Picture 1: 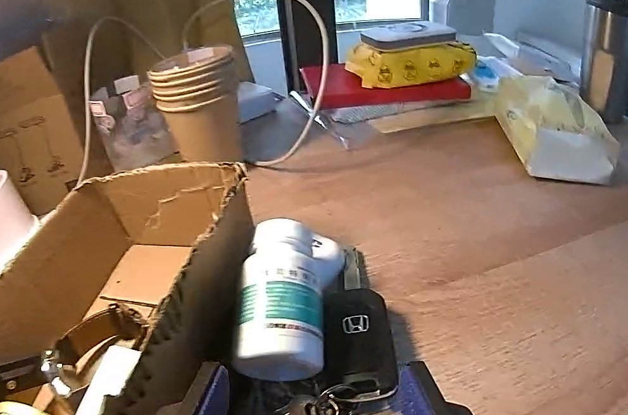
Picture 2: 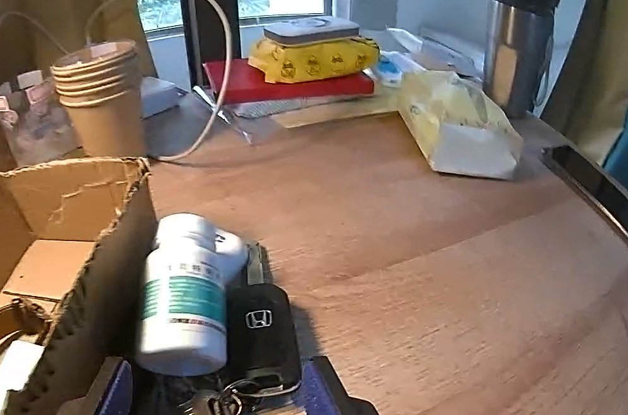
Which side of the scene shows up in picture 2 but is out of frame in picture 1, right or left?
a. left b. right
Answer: b
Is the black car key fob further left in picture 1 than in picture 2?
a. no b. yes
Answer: a
